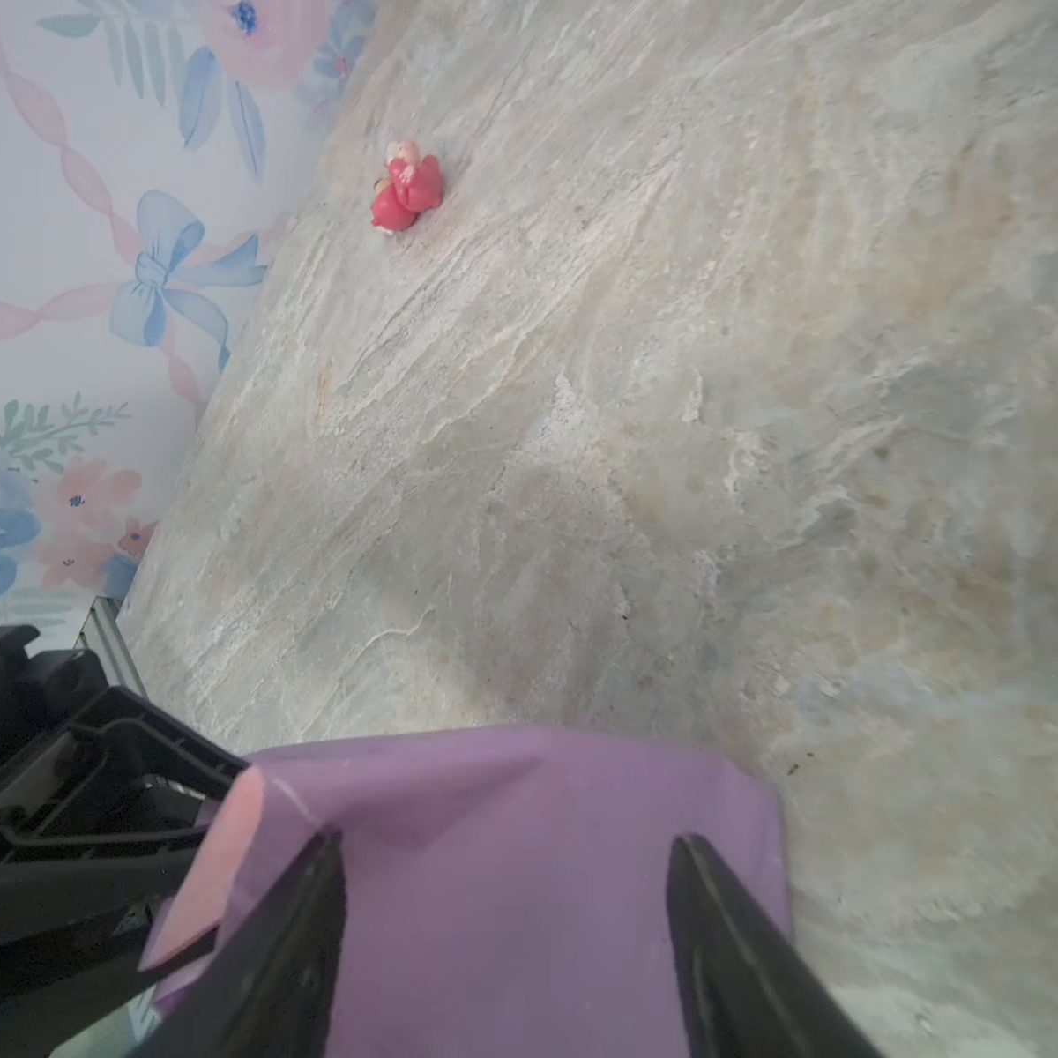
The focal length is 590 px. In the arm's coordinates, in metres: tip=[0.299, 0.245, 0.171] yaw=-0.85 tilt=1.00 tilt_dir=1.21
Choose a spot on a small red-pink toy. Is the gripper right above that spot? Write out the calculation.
Small red-pink toy: at (406, 188)
Spot straight below the gripper: (747, 814)
Error right in the image ≈ -0.175 m
Error up in the image ≈ 0.376 m
Image right, in the arm's axes = (cos(yaw), sin(yaw)) = (cos(-0.85), sin(-0.85)) = (0.660, -0.751)
Image up, in the arm's axes = (-sin(yaw), cos(yaw)) = (0.751, 0.660)
Move = error right * image right + error up * image up = -0.175 * (0.660, -0.751) + 0.376 * (0.751, 0.660) = (0.167, 0.380) m
Goal = tip + move = (0.299, 0.245) + (0.167, 0.380) = (0.466, 0.625) m
Length of the move = sqrt(0.167^2 + 0.380^2) = 0.415 m
Lined up (within 0.02 m)? 0.415 >= 0.02, so no
